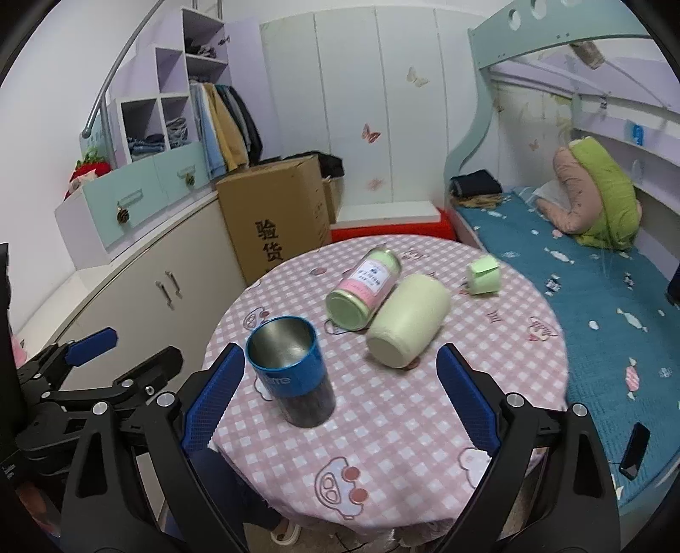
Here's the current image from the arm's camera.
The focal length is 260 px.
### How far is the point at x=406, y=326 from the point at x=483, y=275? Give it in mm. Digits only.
177

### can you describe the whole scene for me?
it's a kid-style bedroom with pale purple and green furniture, and butterflies on the white panels at the back. a round table with a checked cloth sits in the middle holding several containers, with a bed with teal bedding on the right and cabinets on the left. black gripper arms with blue pads come in from the bottom of the view.

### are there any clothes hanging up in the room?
yes, some clothes are hanging by the shelves on the left.

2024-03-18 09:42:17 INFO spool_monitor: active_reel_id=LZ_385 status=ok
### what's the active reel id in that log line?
it's LZ_385

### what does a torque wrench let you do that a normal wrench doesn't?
it lets you tighten a bolt to a specific, set amount of torque.

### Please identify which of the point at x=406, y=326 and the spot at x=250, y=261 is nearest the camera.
point at x=406, y=326

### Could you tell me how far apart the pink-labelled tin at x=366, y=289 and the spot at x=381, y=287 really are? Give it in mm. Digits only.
31

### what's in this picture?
a bedroom with a round table covered in a pink checked cloth, a few containers on top, and a robot gripper reaching in from the bottom.

